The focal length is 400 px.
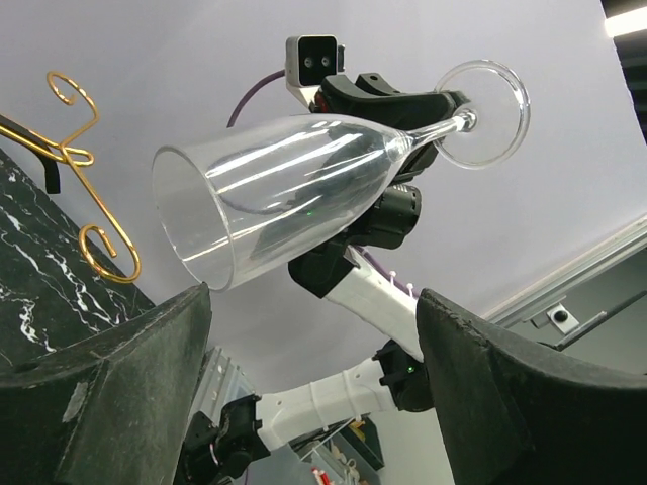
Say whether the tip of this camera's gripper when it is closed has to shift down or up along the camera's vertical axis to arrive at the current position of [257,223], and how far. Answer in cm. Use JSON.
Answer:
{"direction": "up", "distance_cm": 2.6}

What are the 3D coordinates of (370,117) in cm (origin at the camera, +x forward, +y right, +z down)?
(30.7, 4.2, -9.9)

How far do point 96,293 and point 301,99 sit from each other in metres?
0.51

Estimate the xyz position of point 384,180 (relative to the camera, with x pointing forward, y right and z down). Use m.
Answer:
(0.179, 0.031, -0.029)

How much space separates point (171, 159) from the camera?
14.0cm

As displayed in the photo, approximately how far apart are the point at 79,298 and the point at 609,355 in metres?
3.12

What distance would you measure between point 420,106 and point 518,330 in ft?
2.38

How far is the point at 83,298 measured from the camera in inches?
24.67

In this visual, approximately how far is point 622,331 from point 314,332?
2.80 meters

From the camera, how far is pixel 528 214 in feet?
2.53

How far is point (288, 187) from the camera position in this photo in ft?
0.45

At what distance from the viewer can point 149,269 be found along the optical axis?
31.59 inches

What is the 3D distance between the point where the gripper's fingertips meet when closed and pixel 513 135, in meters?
0.19

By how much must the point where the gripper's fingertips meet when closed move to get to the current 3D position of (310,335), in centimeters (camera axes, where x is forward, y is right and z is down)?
(72.2, -0.9, 18.0)

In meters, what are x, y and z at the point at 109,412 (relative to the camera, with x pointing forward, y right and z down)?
(0.078, -0.041, 0.033)

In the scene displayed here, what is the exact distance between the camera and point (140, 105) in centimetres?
69.7

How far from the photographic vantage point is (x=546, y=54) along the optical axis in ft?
2.18

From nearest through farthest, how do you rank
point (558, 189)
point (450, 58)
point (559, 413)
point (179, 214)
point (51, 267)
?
point (559, 413) → point (179, 214) → point (51, 267) → point (450, 58) → point (558, 189)

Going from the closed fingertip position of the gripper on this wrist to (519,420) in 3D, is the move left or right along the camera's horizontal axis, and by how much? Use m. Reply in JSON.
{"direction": "right", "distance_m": 0.039}

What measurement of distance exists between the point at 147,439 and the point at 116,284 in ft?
2.29

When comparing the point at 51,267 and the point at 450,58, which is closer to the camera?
the point at 51,267

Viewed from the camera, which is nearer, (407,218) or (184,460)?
(407,218)

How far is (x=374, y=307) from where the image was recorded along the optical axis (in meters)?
0.47

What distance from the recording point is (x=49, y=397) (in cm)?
6.1

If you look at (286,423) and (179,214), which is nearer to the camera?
(179,214)

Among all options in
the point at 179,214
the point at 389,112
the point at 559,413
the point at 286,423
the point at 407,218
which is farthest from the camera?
the point at 286,423

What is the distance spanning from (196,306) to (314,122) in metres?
0.08
